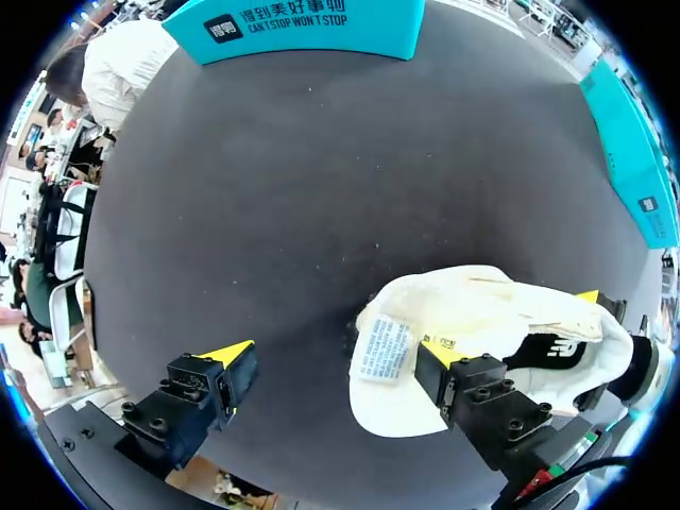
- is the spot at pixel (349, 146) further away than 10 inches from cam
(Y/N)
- N.
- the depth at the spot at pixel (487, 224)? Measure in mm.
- 177 millimeters.
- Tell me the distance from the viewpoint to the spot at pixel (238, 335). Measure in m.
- 0.204 meters.
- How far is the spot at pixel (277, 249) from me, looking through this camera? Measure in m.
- 0.200 meters.
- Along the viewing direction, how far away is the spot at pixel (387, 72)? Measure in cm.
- 19.0 centimeters.
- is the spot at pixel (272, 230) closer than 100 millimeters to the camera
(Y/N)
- N.
